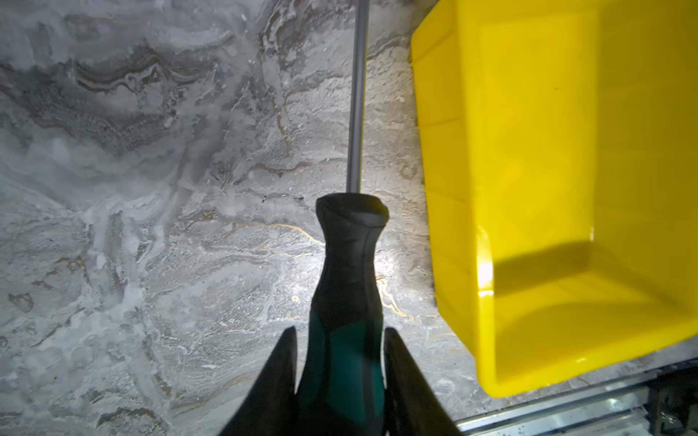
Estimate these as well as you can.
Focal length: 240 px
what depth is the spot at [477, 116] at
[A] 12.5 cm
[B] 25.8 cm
[A]
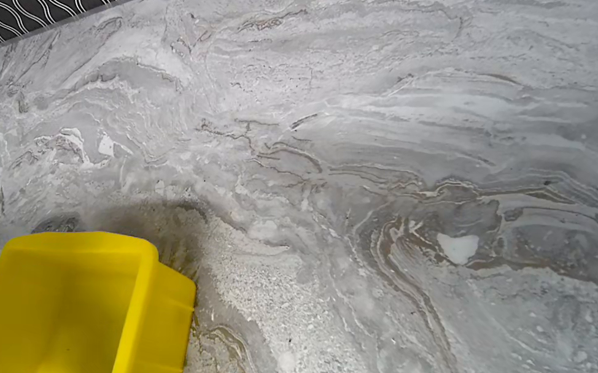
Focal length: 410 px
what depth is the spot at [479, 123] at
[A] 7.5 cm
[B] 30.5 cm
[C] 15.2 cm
[B]
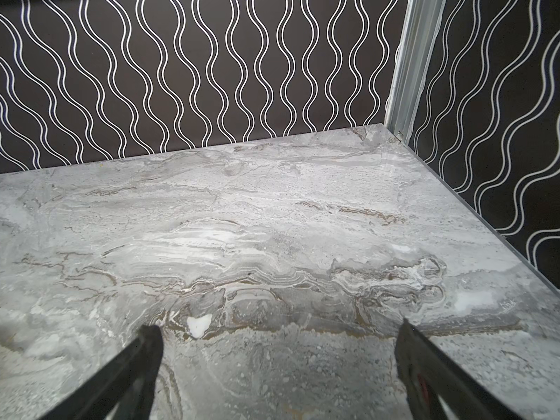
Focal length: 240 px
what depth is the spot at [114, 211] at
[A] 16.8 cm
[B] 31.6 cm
[B]
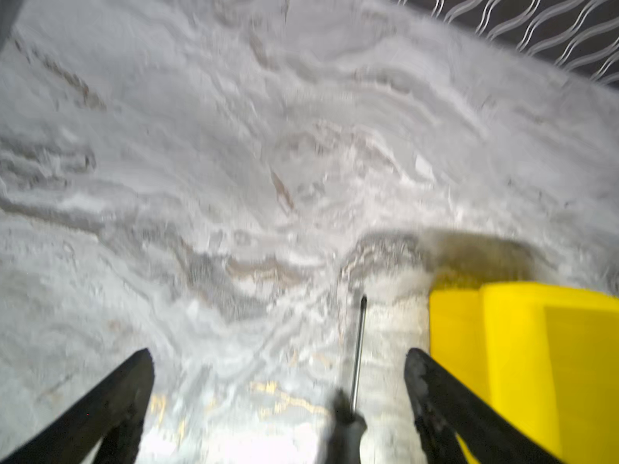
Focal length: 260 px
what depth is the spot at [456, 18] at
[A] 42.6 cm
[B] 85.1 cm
[A]
